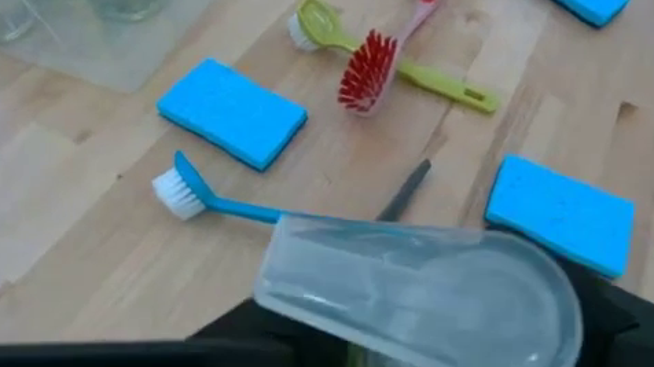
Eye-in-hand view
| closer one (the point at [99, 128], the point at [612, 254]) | the point at [612, 254] |
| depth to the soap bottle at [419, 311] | 6 centimeters |
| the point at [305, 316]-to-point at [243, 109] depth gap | 30 centimeters |
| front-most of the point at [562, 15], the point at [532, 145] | the point at [532, 145] |
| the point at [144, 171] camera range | 35 centimeters |
